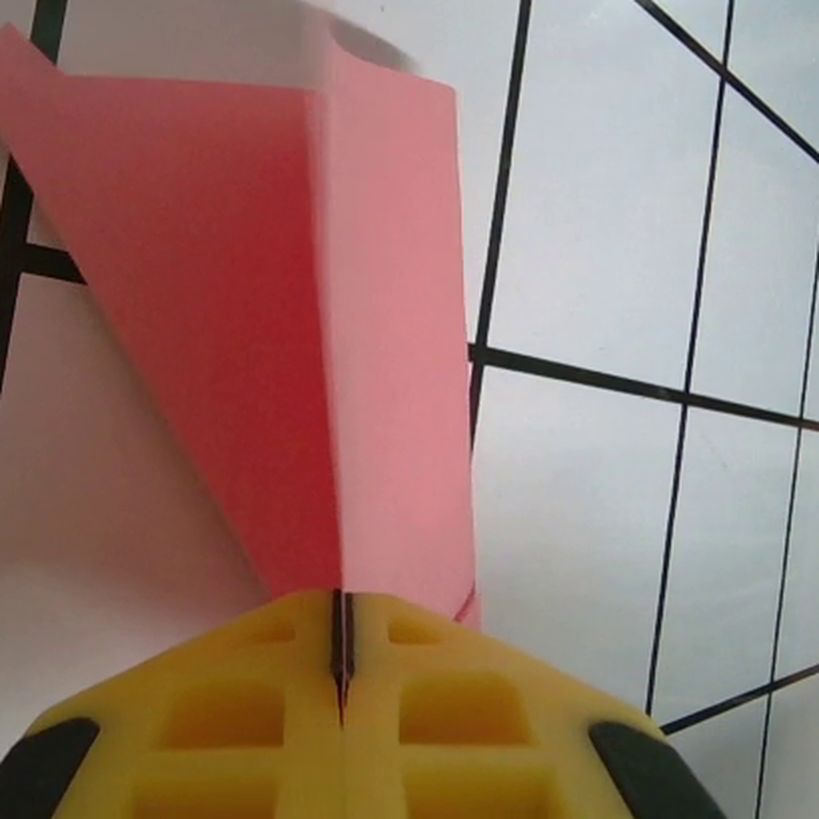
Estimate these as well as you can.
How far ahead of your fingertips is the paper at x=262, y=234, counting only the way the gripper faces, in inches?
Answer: 2.0 in
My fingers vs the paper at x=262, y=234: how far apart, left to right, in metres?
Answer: Left: 0.013 m
